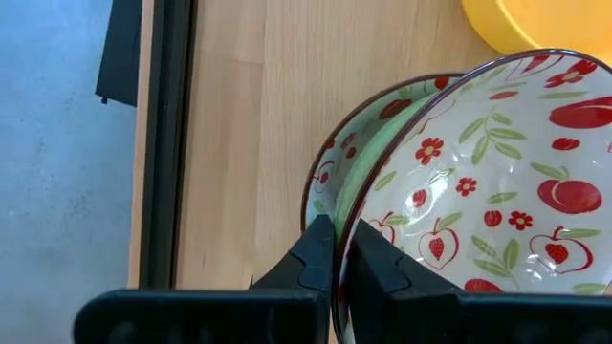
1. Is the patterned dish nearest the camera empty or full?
The patterned dish is empty.
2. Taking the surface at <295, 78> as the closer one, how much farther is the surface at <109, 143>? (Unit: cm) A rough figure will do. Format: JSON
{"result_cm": 77}
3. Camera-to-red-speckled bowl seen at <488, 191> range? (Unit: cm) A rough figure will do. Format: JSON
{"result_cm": 14}
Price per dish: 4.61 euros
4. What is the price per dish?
4.61 euros
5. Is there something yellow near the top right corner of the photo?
Yes, part of a yellow object shows there.
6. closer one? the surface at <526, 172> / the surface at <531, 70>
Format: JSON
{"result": "surface at <531, 70>"}
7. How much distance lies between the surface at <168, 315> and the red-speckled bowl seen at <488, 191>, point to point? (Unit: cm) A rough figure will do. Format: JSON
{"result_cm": 15}
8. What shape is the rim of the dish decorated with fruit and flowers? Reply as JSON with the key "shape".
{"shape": "round"}
